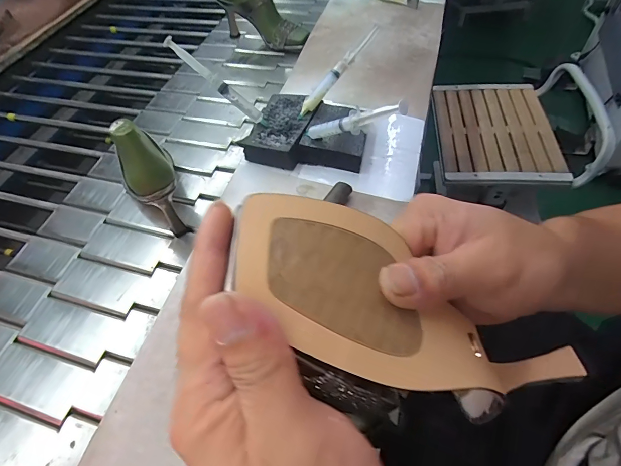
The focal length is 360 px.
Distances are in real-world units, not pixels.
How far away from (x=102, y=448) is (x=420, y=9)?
888 mm

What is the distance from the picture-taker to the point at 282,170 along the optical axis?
1.643 feet

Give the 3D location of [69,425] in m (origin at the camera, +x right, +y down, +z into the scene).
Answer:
(-0.260, 0.208, 0.385)

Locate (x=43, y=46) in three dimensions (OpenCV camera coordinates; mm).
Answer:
(-700, -488, 940)

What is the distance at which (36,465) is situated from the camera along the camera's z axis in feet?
1.200

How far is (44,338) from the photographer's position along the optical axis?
1.464 feet

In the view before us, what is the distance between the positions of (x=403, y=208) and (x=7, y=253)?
85.7cm

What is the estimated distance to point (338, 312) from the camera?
15.7cm

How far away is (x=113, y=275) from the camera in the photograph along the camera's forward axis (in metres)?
0.494

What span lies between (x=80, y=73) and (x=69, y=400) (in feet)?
2.503

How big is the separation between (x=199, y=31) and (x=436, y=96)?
0.663 metres

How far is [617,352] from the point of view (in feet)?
1.321

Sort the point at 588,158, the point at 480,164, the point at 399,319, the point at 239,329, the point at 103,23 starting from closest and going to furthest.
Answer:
the point at 239,329, the point at 399,319, the point at 480,164, the point at 103,23, the point at 588,158

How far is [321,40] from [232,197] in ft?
1.395

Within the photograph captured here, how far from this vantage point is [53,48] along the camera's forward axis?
928mm

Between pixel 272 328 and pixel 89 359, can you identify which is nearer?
pixel 272 328

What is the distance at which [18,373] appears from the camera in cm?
42.3

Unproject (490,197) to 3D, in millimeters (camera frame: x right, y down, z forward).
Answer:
(432, -84, 857)

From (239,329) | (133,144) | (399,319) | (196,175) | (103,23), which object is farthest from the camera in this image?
(103,23)

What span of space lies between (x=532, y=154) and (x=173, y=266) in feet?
2.794

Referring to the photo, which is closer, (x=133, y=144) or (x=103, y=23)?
(x=133, y=144)

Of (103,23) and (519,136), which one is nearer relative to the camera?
(519,136)

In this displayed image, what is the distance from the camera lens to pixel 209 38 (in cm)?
90.2
